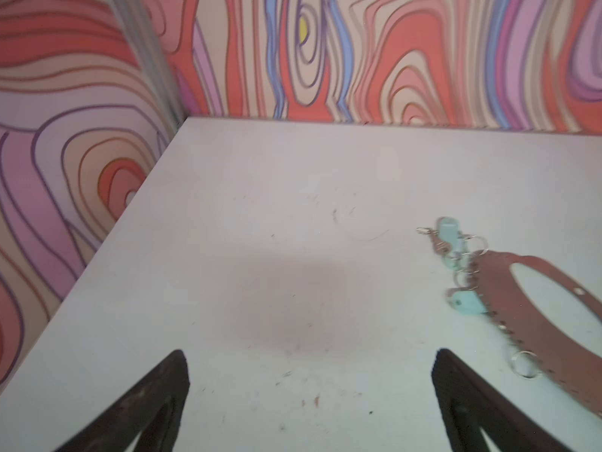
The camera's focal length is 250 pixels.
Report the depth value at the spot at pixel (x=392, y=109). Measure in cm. 47.2 cm
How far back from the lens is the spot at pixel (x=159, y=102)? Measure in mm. 501 mm
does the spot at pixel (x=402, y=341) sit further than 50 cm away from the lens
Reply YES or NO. NO
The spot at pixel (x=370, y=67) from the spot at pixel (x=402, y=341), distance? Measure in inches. 16.0 in
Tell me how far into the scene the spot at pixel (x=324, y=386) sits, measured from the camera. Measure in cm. 23.8 cm
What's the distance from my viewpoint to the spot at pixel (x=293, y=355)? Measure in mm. 255 mm
